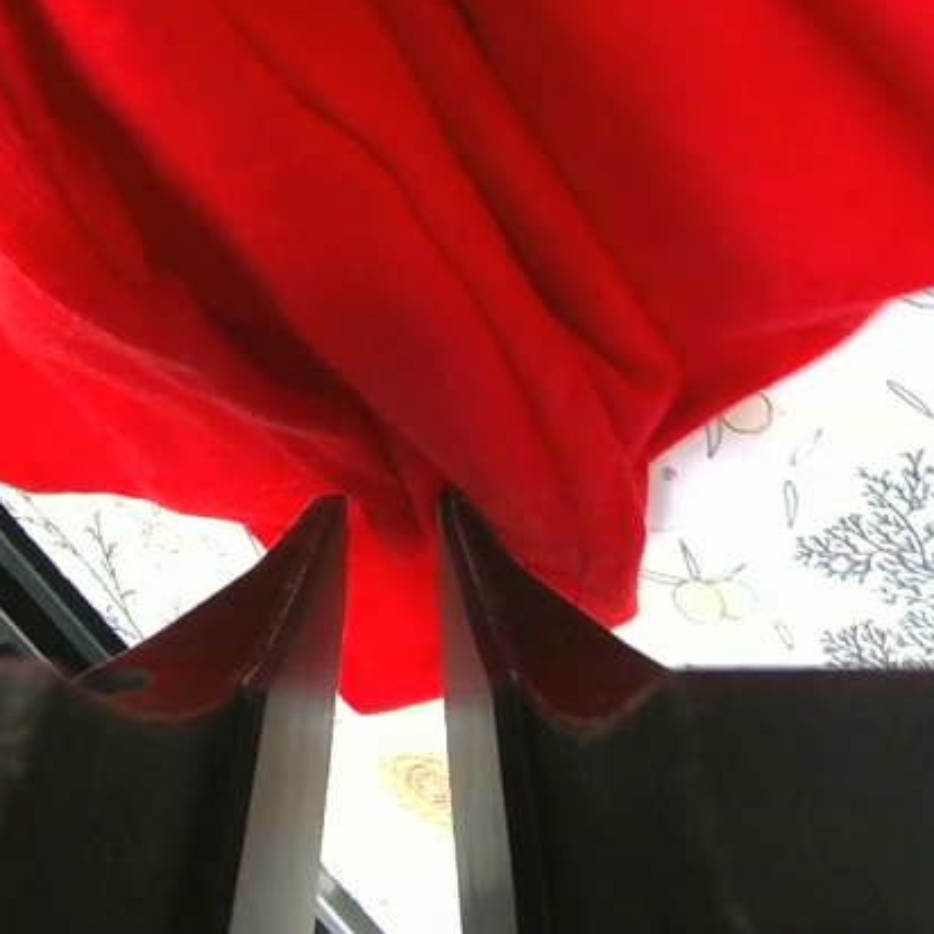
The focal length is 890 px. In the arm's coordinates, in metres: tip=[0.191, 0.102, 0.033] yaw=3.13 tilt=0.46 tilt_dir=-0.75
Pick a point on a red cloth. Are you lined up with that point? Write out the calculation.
Red cloth: at (379, 173)
Going straight down, the gripper lands at: (389, 514)
Error right in the picture ≈ 0.006 m
Error up in the picture ≈ 0.064 m
Picture right, in the arm's axes = (cos(yaw), sin(yaw)) = (cos(3.13), sin(3.13)) = (-1.000, 0.012)
Picture up, in the arm's axes = (-sin(yaw), cos(yaw)) = (-0.012, -1.000)
Move = error right * picture right + error up * picture up = 0.006 * (-1.000, 0.012) + 0.064 * (-0.012, -1.000) = (-0.007, -0.064) m
New position = tip + move = (0.191, 0.102) + (-0.007, -0.064) = (0.184, 0.038) m
Length of the move = sqrt((-0.007)^2 + (-0.064)^2) = 0.064 m
Lined up (within 0.02 m)? 0.064 >= 0.02, so no
